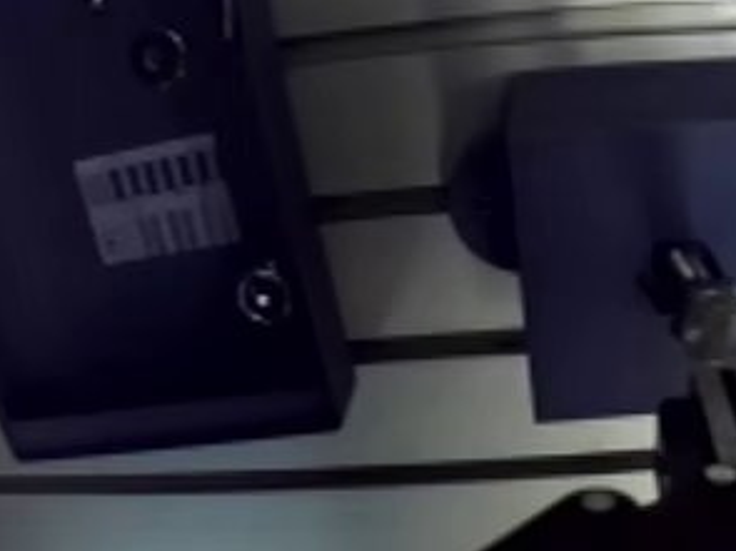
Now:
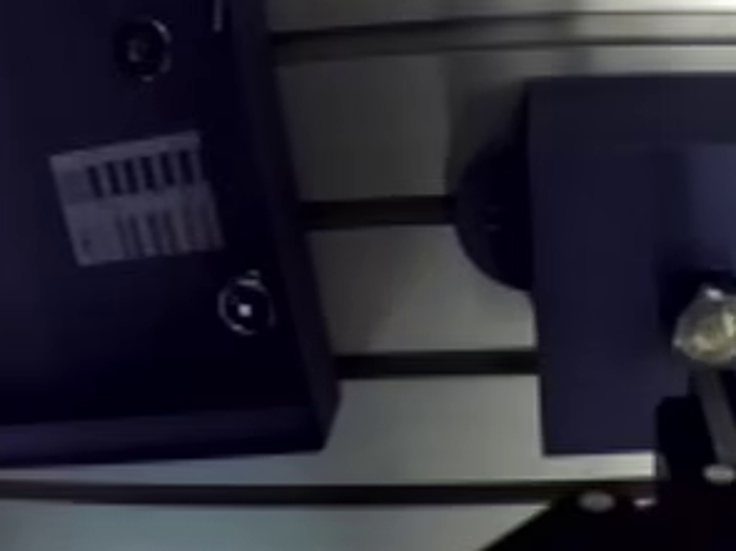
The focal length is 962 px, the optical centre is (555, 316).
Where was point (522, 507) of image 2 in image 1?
[523, 484]
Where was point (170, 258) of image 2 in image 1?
[190, 253]
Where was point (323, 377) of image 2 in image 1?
[338, 362]
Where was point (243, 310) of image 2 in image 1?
[261, 300]
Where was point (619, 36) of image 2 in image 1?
[603, 29]
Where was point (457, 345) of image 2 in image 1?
[464, 327]
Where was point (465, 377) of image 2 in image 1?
[472, 358]
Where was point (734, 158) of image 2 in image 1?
[707, 134]
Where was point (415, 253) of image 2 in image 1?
[417, 240]
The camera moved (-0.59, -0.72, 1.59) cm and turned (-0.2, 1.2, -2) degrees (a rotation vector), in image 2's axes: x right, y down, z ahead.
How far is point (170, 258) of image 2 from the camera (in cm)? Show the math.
Match in image 1: (190, 253)
Lens distortion: too large to triangulate
Estimated depth: about 26.6 cm
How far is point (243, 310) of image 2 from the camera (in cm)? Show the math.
Match in image 1: (261, 300)
Lens distortion: too large to triangulate
Estimated depth: about 26.5 cm
